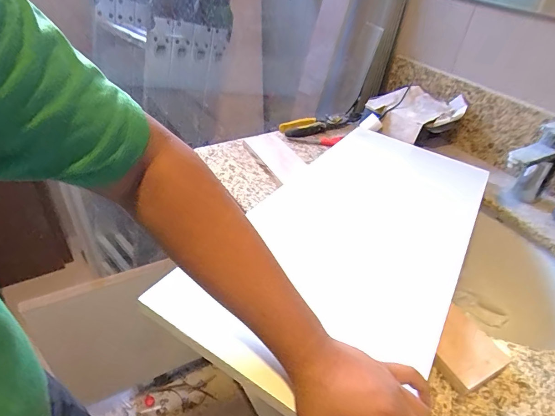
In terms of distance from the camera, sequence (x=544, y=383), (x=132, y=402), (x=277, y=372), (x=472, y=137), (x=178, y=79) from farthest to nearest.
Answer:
(x=132, y=402), (x=178, y=79), (x=472, y=137), (x=544, y=383), (x=277, y=372)

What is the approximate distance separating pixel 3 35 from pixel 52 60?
0.033 m

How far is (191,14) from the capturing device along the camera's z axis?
38.26 inches

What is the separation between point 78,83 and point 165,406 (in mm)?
1209

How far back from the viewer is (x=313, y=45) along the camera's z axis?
116.7 centimetres

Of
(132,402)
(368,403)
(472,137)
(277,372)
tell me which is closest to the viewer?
(368,403)

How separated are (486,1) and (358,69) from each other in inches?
14.00

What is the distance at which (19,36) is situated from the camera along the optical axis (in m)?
0.225

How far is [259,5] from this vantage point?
48.00 inches

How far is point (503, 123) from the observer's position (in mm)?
795

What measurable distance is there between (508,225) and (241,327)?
59.9 cm

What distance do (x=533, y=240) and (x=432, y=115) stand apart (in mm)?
337

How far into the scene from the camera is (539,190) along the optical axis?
2.315ft

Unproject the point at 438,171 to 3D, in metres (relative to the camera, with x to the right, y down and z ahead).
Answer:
(0.371, -0.084, 0.827)

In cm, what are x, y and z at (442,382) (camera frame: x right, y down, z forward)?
(19.1, 20.2, 41.3)

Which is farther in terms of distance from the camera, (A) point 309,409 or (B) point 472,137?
(B) point 472,137

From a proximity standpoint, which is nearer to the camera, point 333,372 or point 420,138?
point 333,372

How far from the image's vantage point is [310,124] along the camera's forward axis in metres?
0.893

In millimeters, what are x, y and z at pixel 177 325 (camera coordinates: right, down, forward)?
(-107, 126, 385)

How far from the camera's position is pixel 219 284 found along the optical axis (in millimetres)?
329

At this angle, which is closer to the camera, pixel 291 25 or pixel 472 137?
pixel 472 137

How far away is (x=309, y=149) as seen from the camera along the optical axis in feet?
2.717

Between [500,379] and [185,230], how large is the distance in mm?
401
